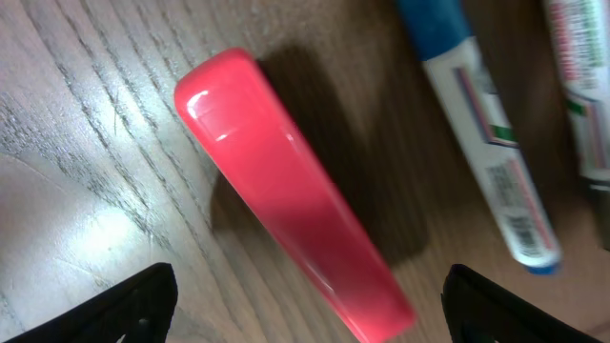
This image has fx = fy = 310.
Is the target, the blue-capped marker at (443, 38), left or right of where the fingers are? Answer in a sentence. It's right for the blue-capped marker.
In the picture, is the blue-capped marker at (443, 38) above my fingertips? Yes.
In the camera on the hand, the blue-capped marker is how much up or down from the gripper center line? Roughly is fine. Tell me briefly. Approximately 7 cm up.
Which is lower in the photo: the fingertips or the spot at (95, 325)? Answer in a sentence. In the photo, the spot at (95, 325) appears lower than the fingertips.
